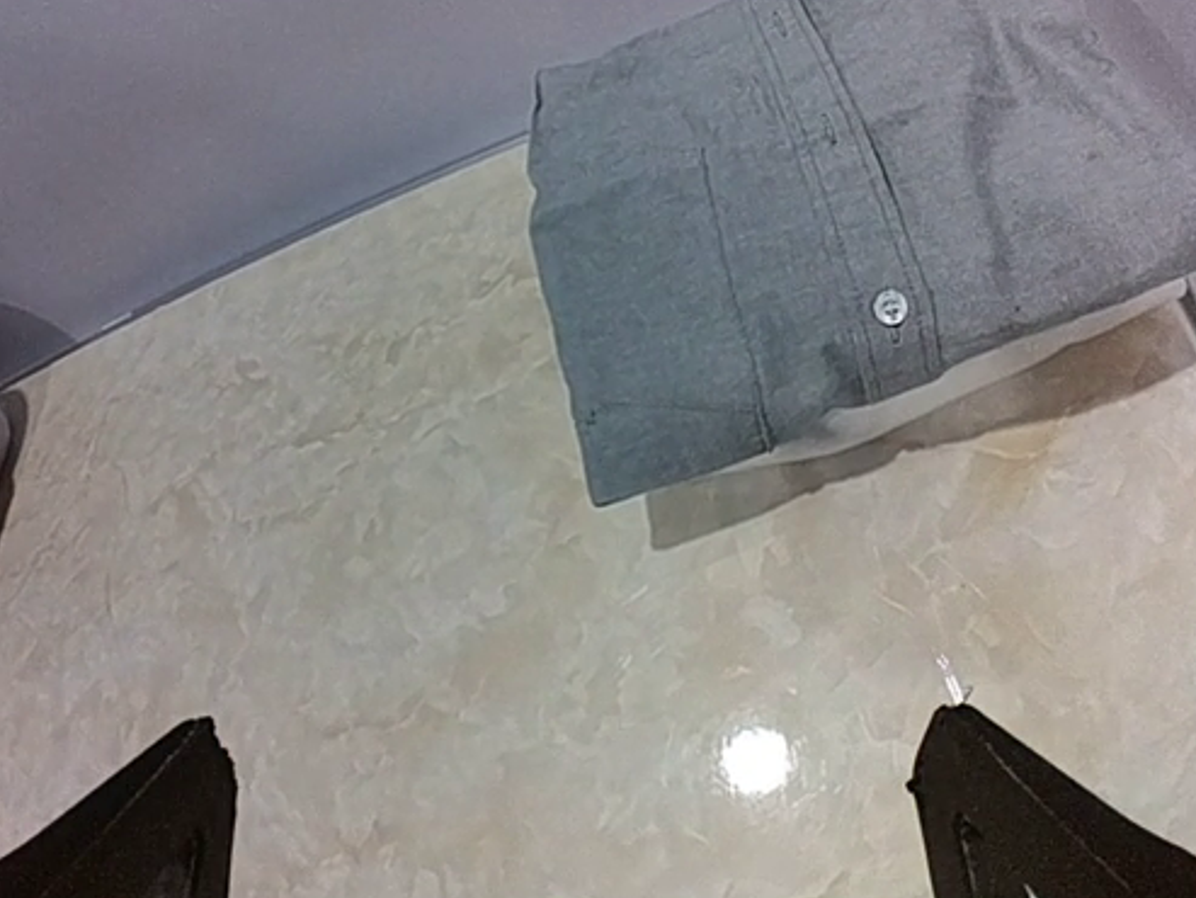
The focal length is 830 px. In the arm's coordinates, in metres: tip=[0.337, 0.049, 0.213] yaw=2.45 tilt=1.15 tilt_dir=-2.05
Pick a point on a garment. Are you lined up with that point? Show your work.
Garment: at (879, 168)
Spot straight below the gripper: (831, 836)
Offset right in the image ≈ 0.072 m
Offset up in the image ≈ 0.213 m
Image right, in the arm's axes = (cos(yaw), sin(yaw)) = (cos(2.45), sin(2.45)) = (-0.770, 0.638)
Image up, in the arm's axes = (-sin(yaw), cos(yaw)) = (-0.638, -0.770)
Move = offset right * image right + offset up * image up = 0.072 * (-0.770, 0.638) + 0.213 * (-0.638, -0.770) = (-0.191, -0.118) m
Goal = tip + move = (0.337, 0.049) + (-0.191, -0.118) = (0.146, -0.069) m
Length of the move = sqrt((-0.191)^2 + (-0.118)^2) = 0.225 m
Lined up (within 0.02 m)? 0.225 >= 0.02, so no
